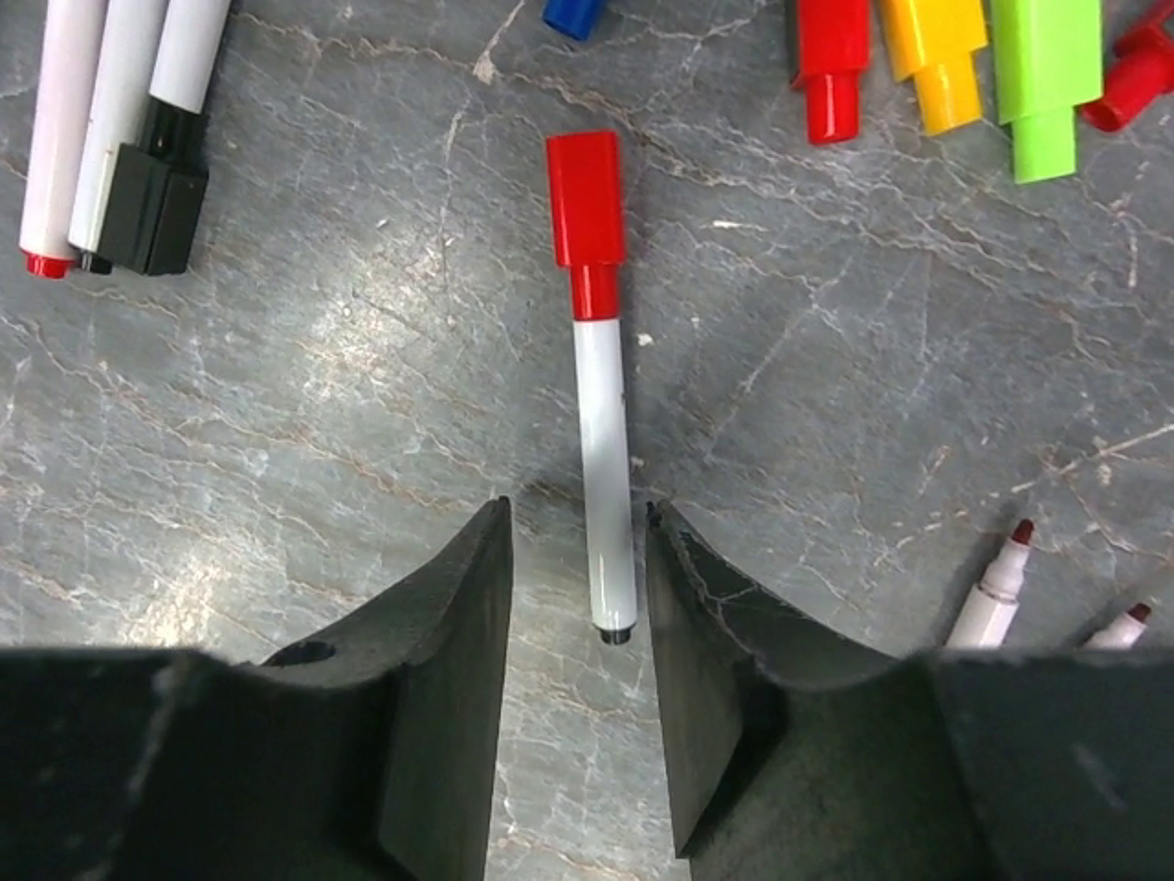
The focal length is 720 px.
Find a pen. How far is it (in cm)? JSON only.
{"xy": [580, 160], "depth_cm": 12.8}
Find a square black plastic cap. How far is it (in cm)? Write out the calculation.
Position in the image: (156, 197)
Endpoints: (138, 272), (165, 160)
Span in pixels = sqrt((165 - 138)^2 + (272 - 160)^2) = 115 px
True span ≈ 2.3 cm
Distance = focal length * true span / span in pixels = 720 * 2.3 / 115 = 14.4 cm
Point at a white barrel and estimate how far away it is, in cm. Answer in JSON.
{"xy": [116, 120], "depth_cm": 13.7}
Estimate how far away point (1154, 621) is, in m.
0.151
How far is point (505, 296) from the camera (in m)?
0.148
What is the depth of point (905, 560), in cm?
15.3
